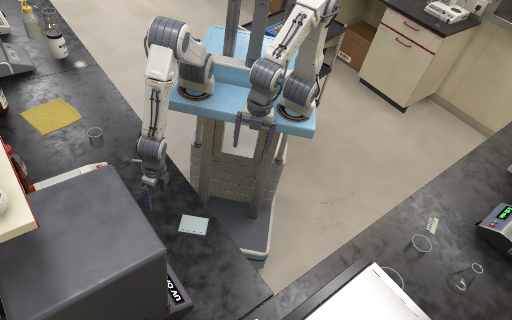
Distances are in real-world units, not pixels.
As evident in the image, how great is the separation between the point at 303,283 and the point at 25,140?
3.980 ft

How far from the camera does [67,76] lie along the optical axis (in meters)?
1.735

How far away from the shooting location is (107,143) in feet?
4.868

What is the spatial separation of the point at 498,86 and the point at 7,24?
374.4 centimetres

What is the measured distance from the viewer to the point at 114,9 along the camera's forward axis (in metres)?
3.981

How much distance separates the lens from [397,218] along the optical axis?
4.779ft

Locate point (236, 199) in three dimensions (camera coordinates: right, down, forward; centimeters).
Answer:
(-11.9, 24.1, 216.7)

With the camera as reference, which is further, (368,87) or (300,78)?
(368,87)

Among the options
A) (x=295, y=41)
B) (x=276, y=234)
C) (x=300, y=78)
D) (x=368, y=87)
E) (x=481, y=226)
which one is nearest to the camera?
(x=295, y=41)

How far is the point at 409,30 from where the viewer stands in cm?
305.8

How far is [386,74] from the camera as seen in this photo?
3.388m

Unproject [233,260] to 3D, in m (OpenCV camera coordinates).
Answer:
(-0.077, 0.344, 1.216)

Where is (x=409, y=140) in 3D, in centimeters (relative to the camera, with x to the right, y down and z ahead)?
(138.9, -17.6, 321.8)

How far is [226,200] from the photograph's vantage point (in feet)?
7.121

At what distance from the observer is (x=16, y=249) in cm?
67.2

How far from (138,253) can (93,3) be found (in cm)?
414.3

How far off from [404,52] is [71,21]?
3.301 meters

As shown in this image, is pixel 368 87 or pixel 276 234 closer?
pixel 276 234

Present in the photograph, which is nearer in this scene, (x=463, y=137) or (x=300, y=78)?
(x=300, y=78)

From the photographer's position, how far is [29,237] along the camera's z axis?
0.692 metres

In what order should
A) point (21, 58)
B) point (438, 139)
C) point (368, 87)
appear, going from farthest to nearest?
point (368, 87) > point (438, 139) > point (21, 58)

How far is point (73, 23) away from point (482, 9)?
3.867m

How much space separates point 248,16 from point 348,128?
6.951 ft
